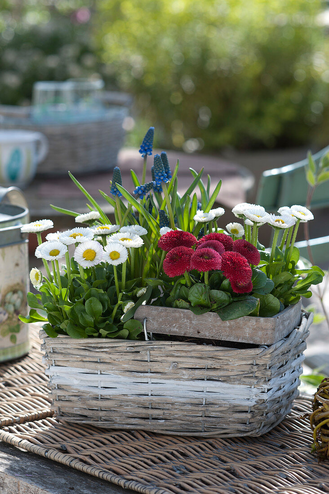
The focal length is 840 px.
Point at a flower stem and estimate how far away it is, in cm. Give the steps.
Location: (292, 244)
Opposite edges: (285, 270), (299, 218)
Apparent size = sqrt((299 - 285)^2 + (270 - 218)^2) = 54 px
Physical size: about 5.8 cm
Distance from the camera = focal length * physical size / apparent size = 840 * 5.8 / 54 = 90.2 cm
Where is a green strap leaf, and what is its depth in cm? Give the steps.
Location: (141, 211)
Opposite edges: (117, 183), (159, 237)
Apparent size = sqrt((159 - 117)^2 + (237 - 183)^2) = 68 px
Physical size: about 7.3 cm
Distance from the camera = focal length * physical size / apparent size = 840 * 7.3 / 68 = 90.2 cm
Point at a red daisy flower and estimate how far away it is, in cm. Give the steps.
Location: (176, 240)
Opposite edges: (157, 242), (195, 237)
Apparent size = sqrt((195 - 157)^2 + (242 - 237)^2) = 38 px
Physical size: about 3.9 cm
Distance from the camera = focal length * physical size / apparent size = 840 * 3.9 / 38 = 86.2 cm
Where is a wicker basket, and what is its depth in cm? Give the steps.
Location: (175, 385)
Opposite edges: (50, 383), (297, 385)
Apparent size = sqrt((297 - 50)^2 + (385 - 383)^2) = 247 px
Physical size: about 26.2 cm
Distance from the camera = focal length * physical size / apparent size = 840 * 26.2 / 247 = 89.1 cm
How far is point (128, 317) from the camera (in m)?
0.88
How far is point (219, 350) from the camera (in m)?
0.86
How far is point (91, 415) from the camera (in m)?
0.92
